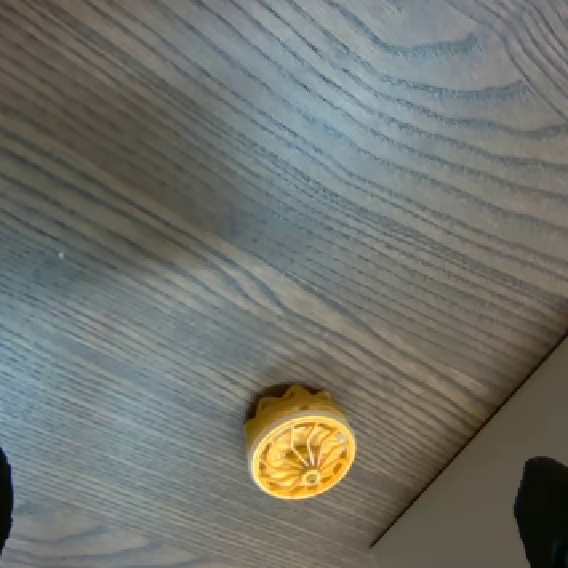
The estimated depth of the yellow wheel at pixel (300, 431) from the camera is 23.5 cm.
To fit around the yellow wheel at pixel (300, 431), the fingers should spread 4.7 cm.
